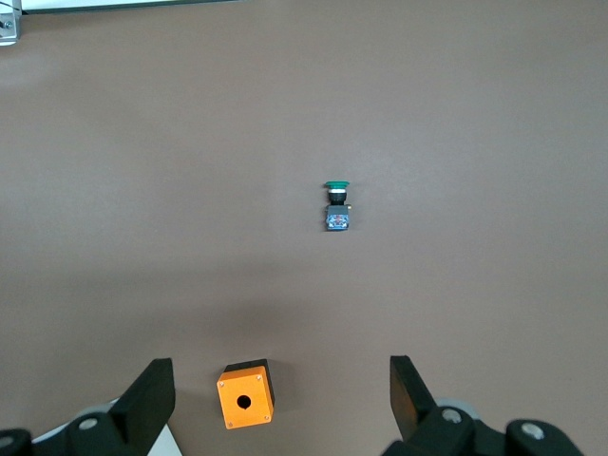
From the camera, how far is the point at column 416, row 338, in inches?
Approximately 24.4 in
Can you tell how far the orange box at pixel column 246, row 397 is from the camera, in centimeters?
Approximately 57.5 cm
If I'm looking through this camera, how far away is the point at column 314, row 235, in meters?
Approximately 0.615 m
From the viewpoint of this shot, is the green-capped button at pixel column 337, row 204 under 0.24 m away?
No
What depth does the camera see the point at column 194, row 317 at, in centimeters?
Approximately 62.6 cm
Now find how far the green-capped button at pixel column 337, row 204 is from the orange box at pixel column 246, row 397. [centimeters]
Approximately 33.7 cm
